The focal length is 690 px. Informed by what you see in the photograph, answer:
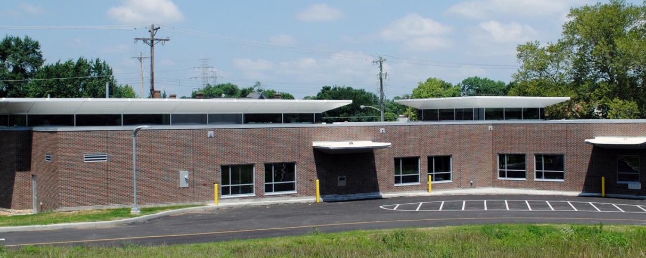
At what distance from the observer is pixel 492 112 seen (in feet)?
142

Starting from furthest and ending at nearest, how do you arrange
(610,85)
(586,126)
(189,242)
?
(610,85) > (586,126) > (189,242)

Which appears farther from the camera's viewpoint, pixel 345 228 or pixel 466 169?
pixel 466 169

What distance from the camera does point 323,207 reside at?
34996mm

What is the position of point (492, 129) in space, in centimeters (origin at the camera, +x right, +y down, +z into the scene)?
(1060, 0, 4258)

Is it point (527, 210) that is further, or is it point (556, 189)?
point (556, 189)

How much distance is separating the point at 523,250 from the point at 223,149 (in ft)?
72.7

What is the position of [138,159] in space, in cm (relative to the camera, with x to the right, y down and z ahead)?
(-903, 152, 3468)

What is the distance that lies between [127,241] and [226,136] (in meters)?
12.4

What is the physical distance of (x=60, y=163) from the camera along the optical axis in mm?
33536

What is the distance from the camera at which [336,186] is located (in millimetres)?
38894

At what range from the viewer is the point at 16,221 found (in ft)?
99.2

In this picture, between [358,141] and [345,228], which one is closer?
[345,228]

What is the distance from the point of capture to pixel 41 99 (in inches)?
1320

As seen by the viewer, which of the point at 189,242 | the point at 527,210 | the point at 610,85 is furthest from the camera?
the point at 610,85

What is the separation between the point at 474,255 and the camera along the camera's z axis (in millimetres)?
15925

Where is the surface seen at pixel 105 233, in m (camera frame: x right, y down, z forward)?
(-8.28, 3.99, 27.06)

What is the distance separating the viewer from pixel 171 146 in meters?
35.3

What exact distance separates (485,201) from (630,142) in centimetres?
851

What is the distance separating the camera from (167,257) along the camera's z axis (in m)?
18.1

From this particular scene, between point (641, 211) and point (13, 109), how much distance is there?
30.9 meters

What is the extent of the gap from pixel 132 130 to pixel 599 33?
4606 centimetres

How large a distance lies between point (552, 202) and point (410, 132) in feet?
30.2
